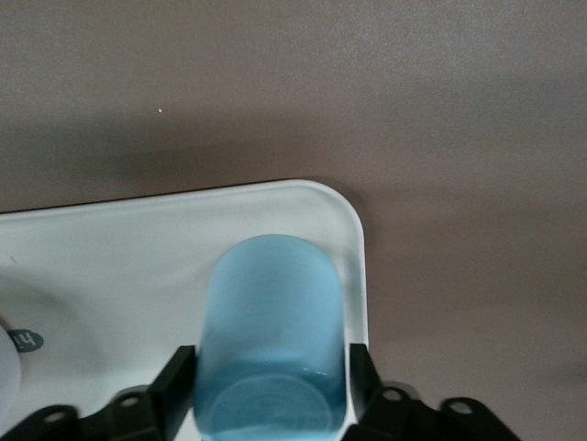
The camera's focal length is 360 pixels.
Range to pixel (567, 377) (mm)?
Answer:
237mm
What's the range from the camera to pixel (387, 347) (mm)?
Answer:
221mm
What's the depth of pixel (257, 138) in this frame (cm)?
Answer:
17.4cm
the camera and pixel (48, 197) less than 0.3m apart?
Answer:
yes
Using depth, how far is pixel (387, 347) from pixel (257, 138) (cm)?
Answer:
14.9cm
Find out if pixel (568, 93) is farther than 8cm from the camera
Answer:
yes
